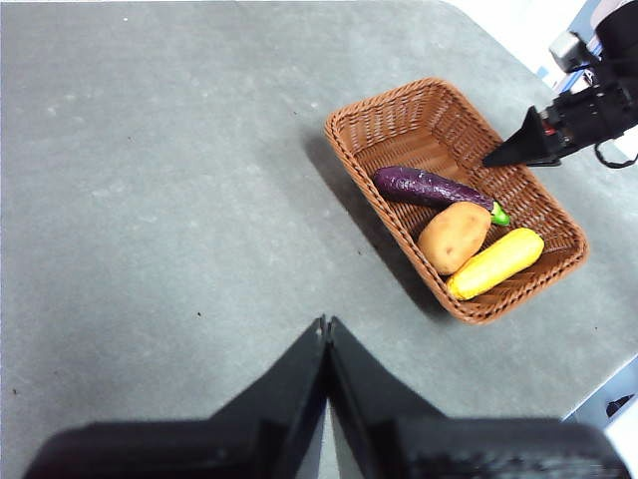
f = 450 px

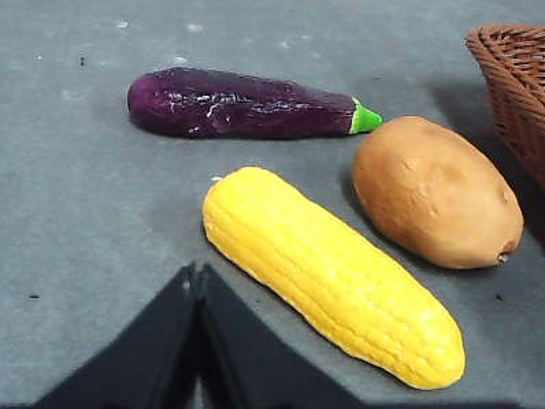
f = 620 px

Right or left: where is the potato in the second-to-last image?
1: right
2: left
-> 1: right
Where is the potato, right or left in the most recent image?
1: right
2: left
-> 1: right
